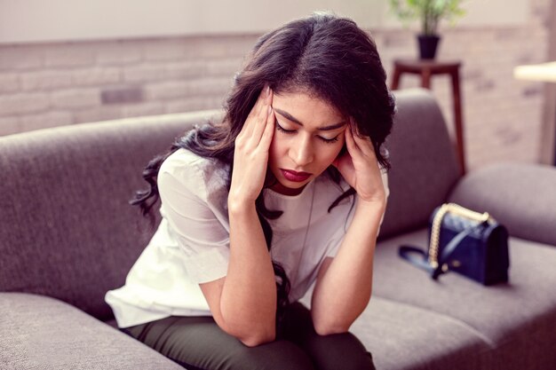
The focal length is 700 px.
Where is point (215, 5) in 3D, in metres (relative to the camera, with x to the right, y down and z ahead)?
(-0.25, -0.71, 2.78)

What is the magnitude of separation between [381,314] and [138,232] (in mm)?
633

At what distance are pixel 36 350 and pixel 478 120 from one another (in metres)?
3.42

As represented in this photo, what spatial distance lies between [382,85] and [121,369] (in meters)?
0.68

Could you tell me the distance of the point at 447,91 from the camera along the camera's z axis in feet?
12.9

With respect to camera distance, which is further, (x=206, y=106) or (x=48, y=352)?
(x=206, y=106)

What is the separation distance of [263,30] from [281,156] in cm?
179

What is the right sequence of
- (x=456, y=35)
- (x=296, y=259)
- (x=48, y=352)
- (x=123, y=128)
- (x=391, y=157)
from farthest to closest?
(x=456, y=35) > (x=391, y=157) > (x=123, y=128) > (x=296, y=259) > (x=48, y=352)

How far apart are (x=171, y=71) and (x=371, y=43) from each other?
5.27 ft

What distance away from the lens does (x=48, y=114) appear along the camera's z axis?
247cm

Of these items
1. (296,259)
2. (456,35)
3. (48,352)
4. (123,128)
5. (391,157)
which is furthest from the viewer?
(456,35)

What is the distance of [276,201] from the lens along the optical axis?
4.74 feet

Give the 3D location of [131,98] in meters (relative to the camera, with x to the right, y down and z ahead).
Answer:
(-0.56, -0.33, 2.68)

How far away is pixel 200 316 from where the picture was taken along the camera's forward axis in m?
1.44

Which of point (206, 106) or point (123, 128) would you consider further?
point (206, 106)

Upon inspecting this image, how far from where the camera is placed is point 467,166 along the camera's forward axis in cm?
422

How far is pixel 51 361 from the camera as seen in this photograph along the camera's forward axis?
1.22 metres

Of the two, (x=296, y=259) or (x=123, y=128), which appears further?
(x=123, y=128)

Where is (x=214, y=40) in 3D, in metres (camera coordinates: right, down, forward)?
(-0.26, -0.59, 2.87)

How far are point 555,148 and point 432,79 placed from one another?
769 mm

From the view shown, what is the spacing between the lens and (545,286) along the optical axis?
1908mm

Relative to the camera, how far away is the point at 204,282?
1337 millimetres

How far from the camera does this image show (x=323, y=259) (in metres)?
1.50
